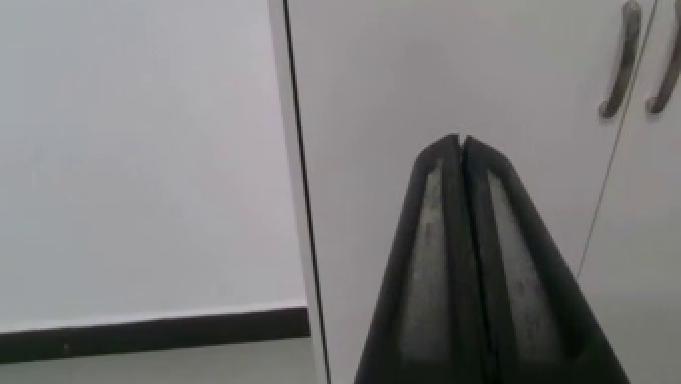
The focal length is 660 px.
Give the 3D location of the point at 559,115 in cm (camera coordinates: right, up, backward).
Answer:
(13.8, 4.8, -40.2)

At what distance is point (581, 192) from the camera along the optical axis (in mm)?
450

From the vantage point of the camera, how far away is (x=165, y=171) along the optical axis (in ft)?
2.39

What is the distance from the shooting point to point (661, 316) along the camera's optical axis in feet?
1.86

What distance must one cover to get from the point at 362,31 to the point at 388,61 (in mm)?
24

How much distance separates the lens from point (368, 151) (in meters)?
0.41

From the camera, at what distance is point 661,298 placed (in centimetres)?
54.8

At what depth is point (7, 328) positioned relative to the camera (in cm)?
88.3

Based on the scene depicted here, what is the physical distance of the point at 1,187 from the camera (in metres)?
0.73

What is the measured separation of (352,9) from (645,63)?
183 millimetres

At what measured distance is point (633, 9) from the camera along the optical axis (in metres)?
0.35

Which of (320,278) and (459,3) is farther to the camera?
(320,278)

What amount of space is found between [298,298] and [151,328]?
196 mm

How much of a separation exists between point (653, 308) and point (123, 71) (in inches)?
21.09

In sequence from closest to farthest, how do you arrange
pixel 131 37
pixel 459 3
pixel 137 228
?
pixel 459 3 → pixel 131 37 → pixel 137 228

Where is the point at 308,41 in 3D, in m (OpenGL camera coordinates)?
(-0.017, 0.081, -0.355)

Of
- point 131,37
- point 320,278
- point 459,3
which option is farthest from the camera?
point 131,37

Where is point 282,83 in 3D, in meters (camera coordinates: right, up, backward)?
(-0.031, 0.060, -0.368)

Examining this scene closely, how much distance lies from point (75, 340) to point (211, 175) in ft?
1.10

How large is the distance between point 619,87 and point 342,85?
0.17m

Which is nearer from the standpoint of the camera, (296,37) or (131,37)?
(296,37)

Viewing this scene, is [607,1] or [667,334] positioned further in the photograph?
[667,334]

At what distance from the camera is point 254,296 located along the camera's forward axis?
87.6 cm
